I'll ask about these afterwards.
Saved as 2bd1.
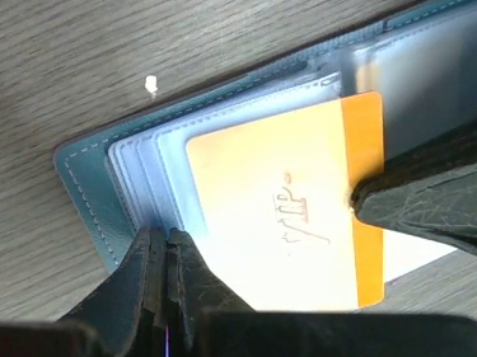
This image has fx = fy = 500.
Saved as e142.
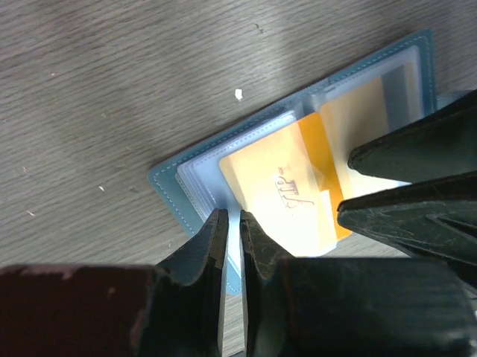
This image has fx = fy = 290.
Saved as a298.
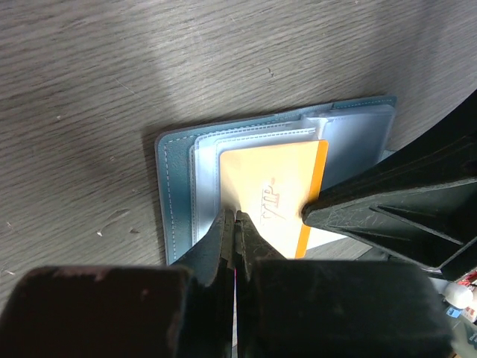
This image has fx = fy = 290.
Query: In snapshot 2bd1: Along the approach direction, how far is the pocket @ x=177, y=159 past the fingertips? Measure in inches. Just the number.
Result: 0.5
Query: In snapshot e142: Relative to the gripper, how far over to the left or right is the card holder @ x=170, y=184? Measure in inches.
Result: 1.2 to the left
